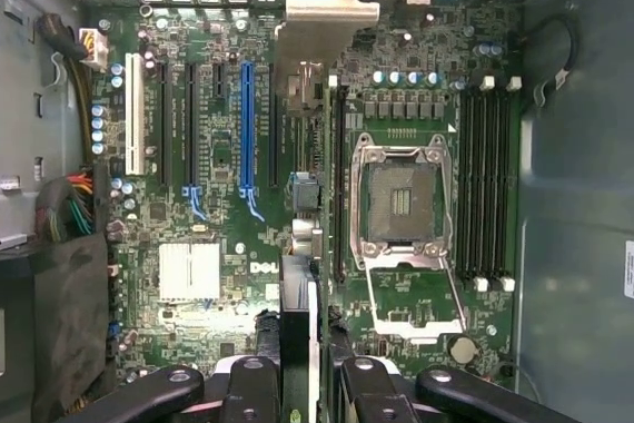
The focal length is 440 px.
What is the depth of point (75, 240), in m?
0.259
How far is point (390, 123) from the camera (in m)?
0.328
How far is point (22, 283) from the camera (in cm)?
20.7
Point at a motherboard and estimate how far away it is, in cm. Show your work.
Pixel: (218, 168)
Endpoints: (111, 192), (515, 180)
Apparent span = √((515 - 111)² + (192 - 180)²) = 404 px
True span ≈ 30.2 cm
Depth = focal length · true span / apparent span = 440 · 30.2 / 404 = 32.9 cm
